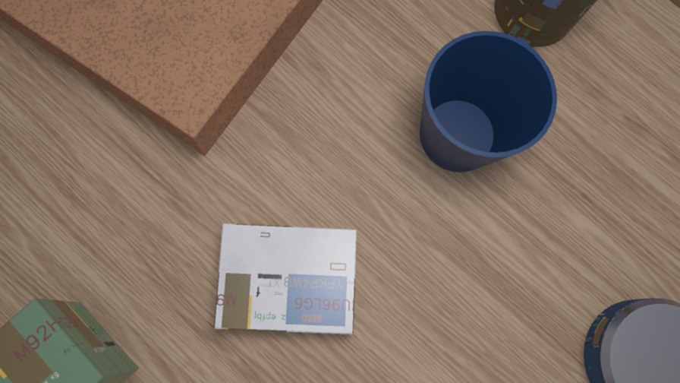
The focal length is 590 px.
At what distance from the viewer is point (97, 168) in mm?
437

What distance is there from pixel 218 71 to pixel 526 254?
26.0cm

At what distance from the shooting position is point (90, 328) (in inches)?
15.24

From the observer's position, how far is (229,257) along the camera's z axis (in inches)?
15.81

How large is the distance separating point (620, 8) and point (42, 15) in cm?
44.7

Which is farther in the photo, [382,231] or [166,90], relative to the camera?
[382,231]

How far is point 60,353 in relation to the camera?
0.34 meters

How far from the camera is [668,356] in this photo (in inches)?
15.48

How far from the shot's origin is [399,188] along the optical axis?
0.45 meters

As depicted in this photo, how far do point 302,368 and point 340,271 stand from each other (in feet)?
0.24

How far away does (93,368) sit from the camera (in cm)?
33.8

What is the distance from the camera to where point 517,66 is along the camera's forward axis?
1.303 ft

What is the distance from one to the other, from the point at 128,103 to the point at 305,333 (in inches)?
8.43

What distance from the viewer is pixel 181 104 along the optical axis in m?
0.40

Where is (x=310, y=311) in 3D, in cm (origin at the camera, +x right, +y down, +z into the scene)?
(-2.0, 8.1, 39.6)

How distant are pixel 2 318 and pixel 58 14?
215 mm

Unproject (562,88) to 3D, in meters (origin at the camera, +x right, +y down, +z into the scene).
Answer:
(0.177, -0.082, 0.470)

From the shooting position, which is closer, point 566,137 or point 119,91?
point 119,91

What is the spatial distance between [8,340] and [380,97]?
11.75 inches

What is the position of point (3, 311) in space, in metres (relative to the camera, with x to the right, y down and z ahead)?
(-0.235, 0.084, 0.412)

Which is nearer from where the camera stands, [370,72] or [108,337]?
[108,337]
